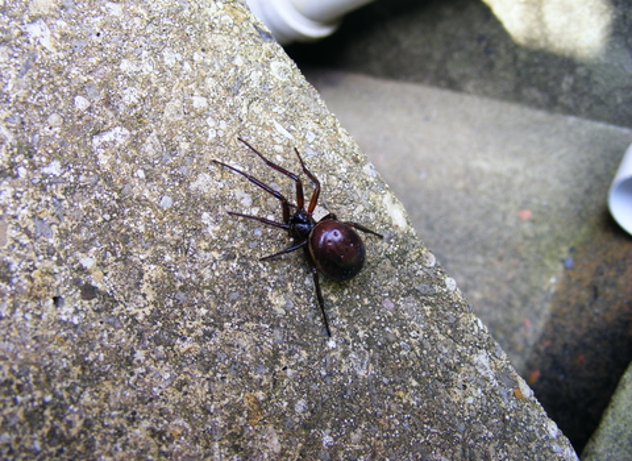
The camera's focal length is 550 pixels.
[INFO] the spot at pixel x=184, y=297–the false widow spider at x=311, y=233 distance (cm): 1.6
[INFO] the spot at pixel x=91, y=353–the spot at pixel x=104, y=27 distance (cm): 3.8
[INFO] camera depth of the false widow spider at x=311, y=233 (cm): 6.7
[INFO] the spot at pixel x=184, y=297 distance from viewpoint (cm): 6.3
[INFO] the spot at pixel x=91, y=353 depth from viewpoint (cm): 5.9
[INFO] the spot at pixel x=202, y=277 distance to camera (cm): 6.4
[INFO] the spot at pixel x=104, y=27 distance to camera (cm): 6.6
